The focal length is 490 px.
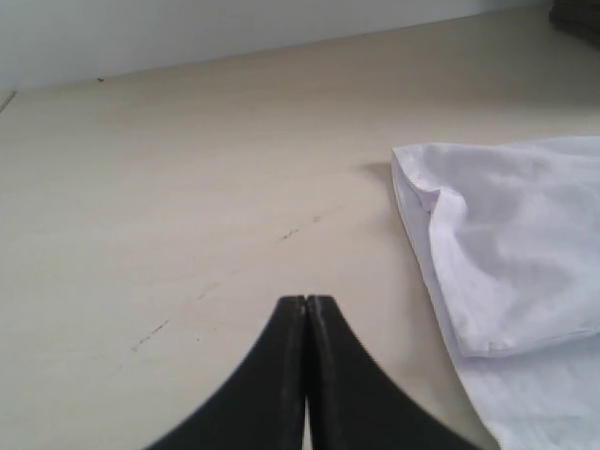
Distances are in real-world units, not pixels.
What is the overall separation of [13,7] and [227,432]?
0.68m

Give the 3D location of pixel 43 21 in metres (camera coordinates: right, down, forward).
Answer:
(-0.317, -0.252, 0.599)

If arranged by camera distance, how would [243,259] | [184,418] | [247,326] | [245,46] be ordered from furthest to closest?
1. [245,46]
2. [243,259]
3. [247,326]
4. [184,418]

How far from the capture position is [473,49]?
590 millimetres

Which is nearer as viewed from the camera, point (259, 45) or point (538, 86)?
point (538, 86)

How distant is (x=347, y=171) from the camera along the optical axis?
430 millimetres

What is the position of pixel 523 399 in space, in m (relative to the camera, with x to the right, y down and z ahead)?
(0.115, 0.090, 0.258)

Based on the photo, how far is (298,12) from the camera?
635 millimetres

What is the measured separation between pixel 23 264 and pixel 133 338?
13.5 cm

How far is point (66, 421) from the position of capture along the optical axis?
282mm

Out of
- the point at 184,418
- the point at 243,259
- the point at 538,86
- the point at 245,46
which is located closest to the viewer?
the point at 184,418

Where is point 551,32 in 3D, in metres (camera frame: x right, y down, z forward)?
(0.315, -0.241, 0.602)

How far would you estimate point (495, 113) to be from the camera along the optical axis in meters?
0.47

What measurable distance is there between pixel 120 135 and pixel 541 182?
1.370 ft

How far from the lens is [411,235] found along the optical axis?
1.180 feet

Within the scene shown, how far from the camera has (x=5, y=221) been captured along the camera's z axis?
0.43 metres

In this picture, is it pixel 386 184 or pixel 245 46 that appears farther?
pixel 245 46

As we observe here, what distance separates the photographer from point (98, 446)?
0.883 ft

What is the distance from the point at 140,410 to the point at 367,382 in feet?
0.78

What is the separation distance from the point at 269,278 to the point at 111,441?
13.4cm

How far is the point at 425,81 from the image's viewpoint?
54.1 centimetres

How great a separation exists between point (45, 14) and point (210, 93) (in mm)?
227

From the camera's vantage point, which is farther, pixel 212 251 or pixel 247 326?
pixel 212 251
